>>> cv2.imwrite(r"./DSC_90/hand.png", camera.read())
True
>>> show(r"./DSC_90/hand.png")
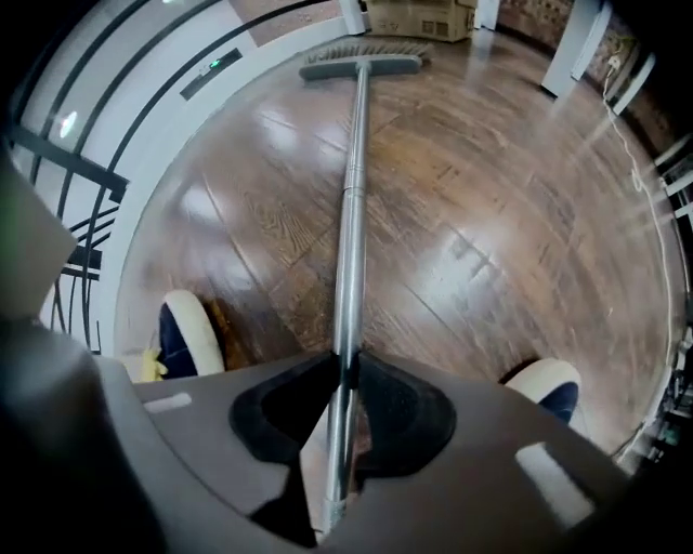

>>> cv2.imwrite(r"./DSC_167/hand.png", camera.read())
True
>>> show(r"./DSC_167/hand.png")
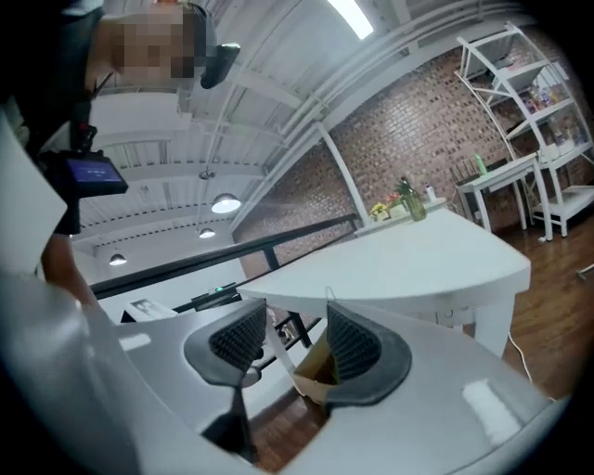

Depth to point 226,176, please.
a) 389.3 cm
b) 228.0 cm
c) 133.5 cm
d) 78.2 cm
b
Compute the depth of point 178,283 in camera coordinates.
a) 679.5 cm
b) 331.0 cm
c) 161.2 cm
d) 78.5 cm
b
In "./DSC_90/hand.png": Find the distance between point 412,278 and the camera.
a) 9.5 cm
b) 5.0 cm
a
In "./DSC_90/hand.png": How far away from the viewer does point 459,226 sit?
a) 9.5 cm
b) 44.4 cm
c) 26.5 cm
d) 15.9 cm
a
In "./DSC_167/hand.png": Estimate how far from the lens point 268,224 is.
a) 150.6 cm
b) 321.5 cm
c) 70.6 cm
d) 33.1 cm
b
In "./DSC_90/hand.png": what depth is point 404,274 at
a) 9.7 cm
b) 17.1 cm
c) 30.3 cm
a
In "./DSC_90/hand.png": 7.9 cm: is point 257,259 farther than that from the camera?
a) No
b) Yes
b
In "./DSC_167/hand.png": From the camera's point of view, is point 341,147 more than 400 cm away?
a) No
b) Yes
a
